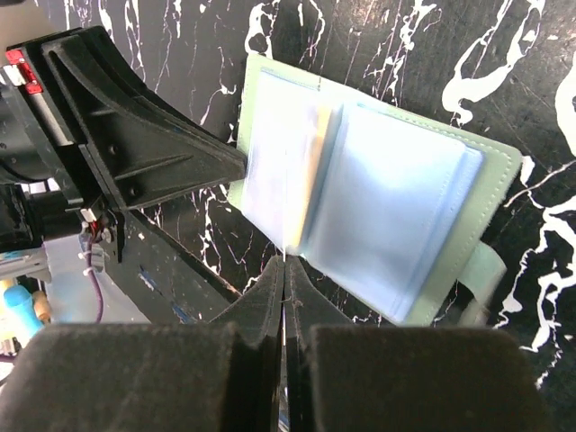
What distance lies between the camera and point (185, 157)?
22.2 centimetres

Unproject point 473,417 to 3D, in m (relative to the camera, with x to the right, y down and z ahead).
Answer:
(0.015, 0.016, 0.029)

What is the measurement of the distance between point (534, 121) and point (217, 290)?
25.9 cm

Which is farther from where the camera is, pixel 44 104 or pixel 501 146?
pixel 44 104

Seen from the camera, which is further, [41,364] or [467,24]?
[467,24]

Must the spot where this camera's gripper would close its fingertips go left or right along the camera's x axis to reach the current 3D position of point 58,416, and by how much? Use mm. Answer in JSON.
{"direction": "left", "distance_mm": 18}

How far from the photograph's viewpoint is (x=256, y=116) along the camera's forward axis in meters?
0.221

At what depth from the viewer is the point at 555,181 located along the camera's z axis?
131mm

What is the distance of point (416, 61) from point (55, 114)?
0.606 feet

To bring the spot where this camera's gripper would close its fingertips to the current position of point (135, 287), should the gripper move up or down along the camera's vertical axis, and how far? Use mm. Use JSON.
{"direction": "down", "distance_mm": 63}

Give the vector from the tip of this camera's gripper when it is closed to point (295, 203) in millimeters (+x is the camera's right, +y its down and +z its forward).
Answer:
(6, -29, 59)

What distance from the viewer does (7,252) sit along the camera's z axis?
1.276ft

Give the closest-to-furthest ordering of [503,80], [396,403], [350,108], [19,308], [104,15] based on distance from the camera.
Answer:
[396,403], [503,80], [350,108], [104,15], [19,308]

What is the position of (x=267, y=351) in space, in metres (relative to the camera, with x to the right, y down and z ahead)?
(-0.003, 0.017, 0.046)

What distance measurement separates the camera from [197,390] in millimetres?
30

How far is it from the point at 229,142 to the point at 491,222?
0.573ft

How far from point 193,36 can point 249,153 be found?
0.337 ft

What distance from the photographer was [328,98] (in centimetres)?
18.3

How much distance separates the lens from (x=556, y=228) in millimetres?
134

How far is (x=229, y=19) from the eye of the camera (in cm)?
22.7

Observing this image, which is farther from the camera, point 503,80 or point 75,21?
point 75,21

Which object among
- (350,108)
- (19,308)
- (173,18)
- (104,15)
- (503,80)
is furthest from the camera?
(19,308)

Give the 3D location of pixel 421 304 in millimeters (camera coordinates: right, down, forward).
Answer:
(67, 43, 176)

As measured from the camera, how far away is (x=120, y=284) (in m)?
0.461

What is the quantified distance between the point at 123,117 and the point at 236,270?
13.7 cm

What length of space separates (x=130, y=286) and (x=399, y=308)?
1.197 ft

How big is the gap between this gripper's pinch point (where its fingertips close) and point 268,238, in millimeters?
97
